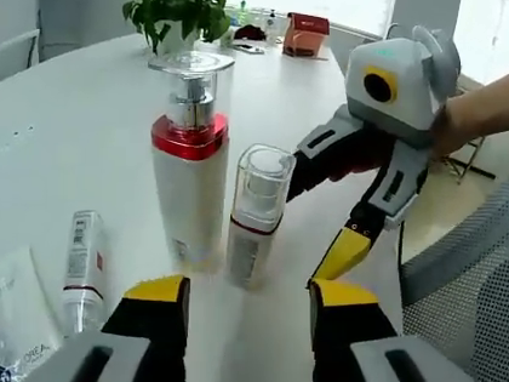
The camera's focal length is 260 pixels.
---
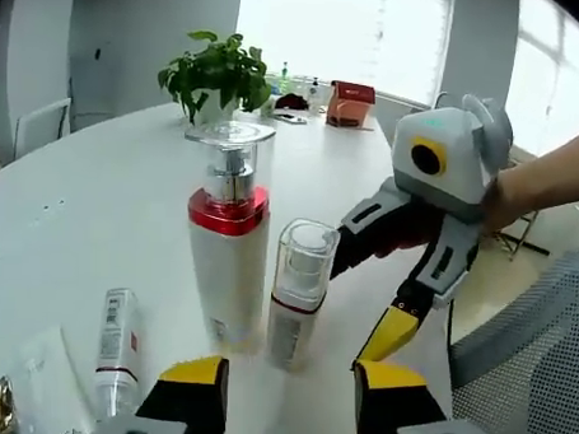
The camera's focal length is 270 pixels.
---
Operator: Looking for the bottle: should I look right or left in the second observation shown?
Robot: left
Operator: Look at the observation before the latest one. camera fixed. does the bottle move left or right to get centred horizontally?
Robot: right
